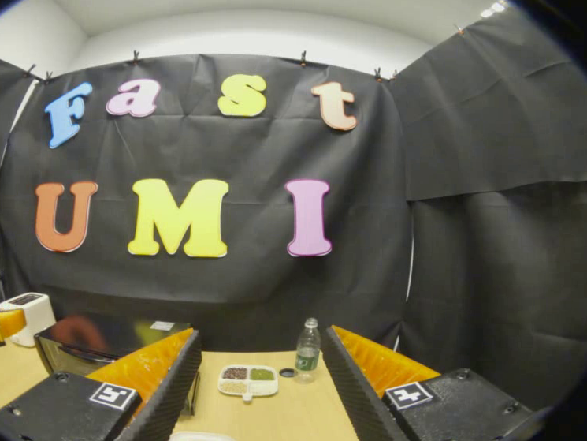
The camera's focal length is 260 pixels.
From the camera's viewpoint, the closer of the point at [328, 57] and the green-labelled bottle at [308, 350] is the green-labelled bottle at [308, 350].
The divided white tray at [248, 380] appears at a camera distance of 53.7 centimeters.
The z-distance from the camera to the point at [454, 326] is 66.1 centimeters.
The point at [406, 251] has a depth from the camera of 97.1 centimeters.
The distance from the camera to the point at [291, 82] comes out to 100.9 centimeters.
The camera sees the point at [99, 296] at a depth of 66.0 centimeters.
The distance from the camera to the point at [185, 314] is 75.3 centimeters.
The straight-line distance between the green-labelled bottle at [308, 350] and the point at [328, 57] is 149.2 centimeters.
